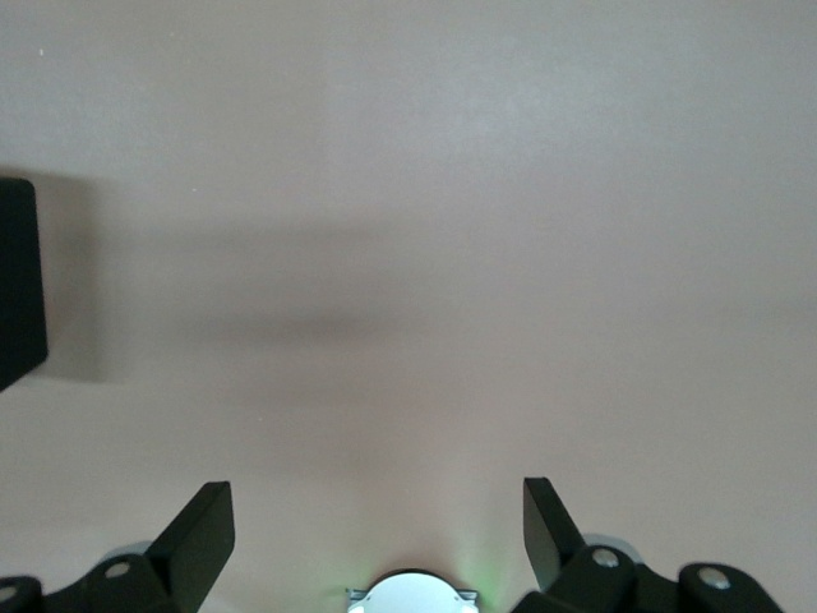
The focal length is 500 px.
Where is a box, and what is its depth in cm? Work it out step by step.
Location: (19, 275)
Endpoints: (24, 179), (24, 376)
Size in pixels = 376 - 179 = 197 px
Real size ≈ 22.2 cm
Depth = focal length · real size / size in pixels = 500 · 22.2 / 197 = 56.3 cm
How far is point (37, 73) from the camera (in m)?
0.515
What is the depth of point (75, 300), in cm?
58.7
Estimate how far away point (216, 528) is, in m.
0.138
